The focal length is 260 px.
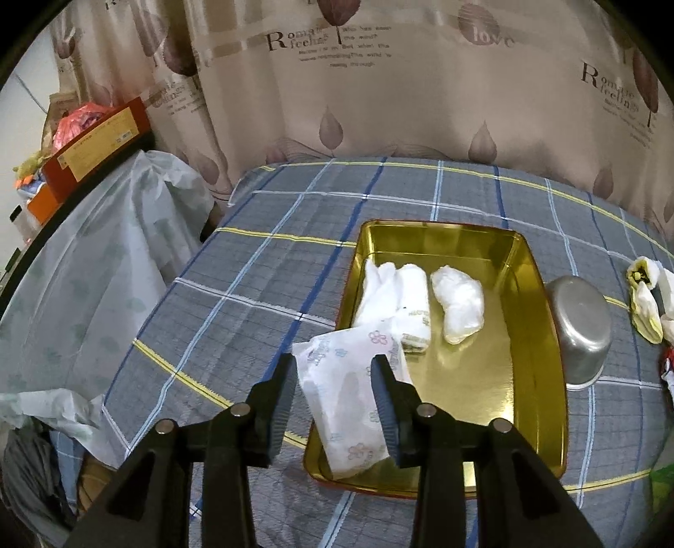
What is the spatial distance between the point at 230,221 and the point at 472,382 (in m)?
0.398

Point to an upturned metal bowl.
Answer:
(583, 324)

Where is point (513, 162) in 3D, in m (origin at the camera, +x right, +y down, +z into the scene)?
(0.315, -0.223, 0.328)

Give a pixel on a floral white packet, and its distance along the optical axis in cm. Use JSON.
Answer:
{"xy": [349, 396], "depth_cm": 15.0}

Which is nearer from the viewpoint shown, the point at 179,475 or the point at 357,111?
the point at 179,475

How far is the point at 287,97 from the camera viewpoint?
0.397 metres

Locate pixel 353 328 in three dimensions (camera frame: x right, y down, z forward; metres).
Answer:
(0.015, 0.027, 0.178)

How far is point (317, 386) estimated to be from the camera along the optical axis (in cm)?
15.1

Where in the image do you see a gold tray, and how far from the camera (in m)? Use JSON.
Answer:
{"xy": [543, 337], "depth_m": 0.157}

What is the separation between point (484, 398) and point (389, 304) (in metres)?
0.114

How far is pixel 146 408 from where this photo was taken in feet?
0.670

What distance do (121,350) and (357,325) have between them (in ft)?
2.358

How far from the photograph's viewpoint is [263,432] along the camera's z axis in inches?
2.72

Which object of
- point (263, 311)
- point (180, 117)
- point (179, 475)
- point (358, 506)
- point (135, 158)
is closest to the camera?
point (179, 475)

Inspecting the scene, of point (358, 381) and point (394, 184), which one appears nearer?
point (358, 381)

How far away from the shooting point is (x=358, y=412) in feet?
0.481

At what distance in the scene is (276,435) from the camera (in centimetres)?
7.5

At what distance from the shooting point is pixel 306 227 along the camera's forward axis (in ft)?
1.123

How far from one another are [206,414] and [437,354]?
21.3 cm

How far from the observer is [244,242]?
347mm

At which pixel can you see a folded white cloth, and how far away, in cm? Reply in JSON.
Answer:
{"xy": [400, 295], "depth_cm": 21.6}
